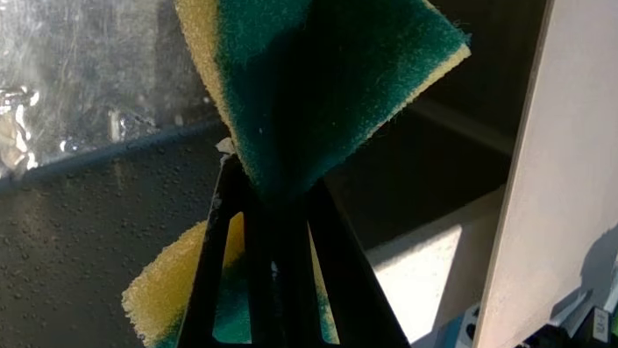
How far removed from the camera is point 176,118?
1.558 feet

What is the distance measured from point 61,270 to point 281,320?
0.290 metres

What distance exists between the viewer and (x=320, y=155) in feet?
0.334

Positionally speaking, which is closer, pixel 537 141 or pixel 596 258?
pixel 537 141

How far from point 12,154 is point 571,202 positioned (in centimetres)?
42.4

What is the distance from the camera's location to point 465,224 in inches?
16.36

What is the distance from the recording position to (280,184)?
10.4 cm

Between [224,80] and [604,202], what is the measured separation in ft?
1.634

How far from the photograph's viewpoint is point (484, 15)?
1.618 ft

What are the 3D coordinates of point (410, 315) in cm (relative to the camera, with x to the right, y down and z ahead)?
(7.1, 10.2, 42.4)

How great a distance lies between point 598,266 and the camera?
57.2 centimetres

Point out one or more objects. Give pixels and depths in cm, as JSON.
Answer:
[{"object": "sponge", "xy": [307, 53], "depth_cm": 10.0}]

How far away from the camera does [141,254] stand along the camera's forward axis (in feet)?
1.175

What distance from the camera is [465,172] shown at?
1.556 ft

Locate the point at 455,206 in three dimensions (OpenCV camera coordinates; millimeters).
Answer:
(103, 24, 432)

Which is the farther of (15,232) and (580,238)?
(580,238)

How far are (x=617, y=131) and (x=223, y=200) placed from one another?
17.74 inches
